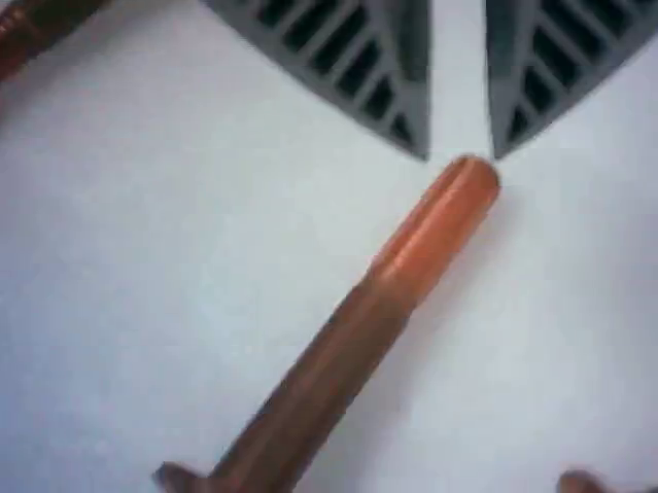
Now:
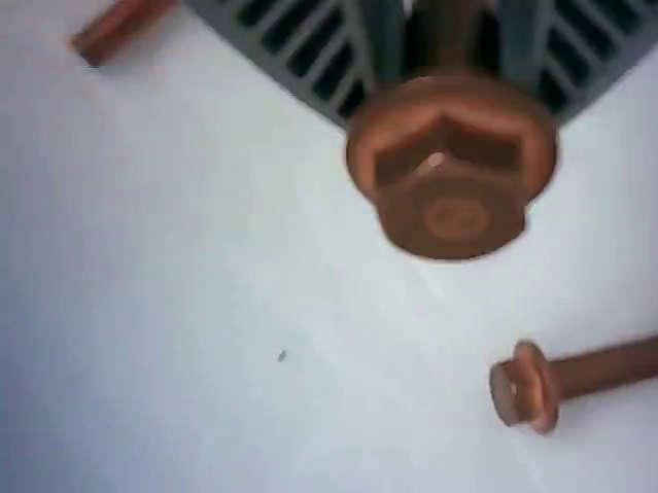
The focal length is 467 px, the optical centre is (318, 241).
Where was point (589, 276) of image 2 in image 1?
out of view
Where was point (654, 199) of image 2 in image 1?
out of view
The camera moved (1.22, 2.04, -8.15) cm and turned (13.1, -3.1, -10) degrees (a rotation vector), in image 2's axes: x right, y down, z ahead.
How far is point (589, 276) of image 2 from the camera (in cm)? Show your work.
Same point in image 1: out of view, so can't triangulate
Depth ~ 23.1 cm
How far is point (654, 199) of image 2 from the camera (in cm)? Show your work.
Same point in image 1: out of view, so can't triangulate
Depth ~ 21.7 cm
